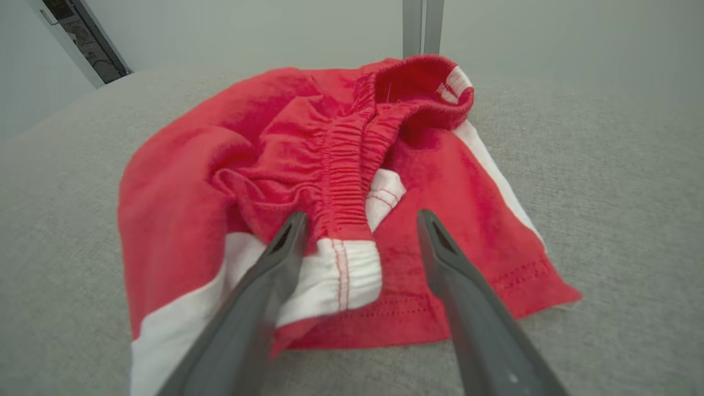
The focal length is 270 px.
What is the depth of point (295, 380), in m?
0.108
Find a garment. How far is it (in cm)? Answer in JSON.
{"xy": [348, 146], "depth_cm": 12.8}
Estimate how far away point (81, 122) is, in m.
0.317
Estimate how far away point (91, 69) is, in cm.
71.4
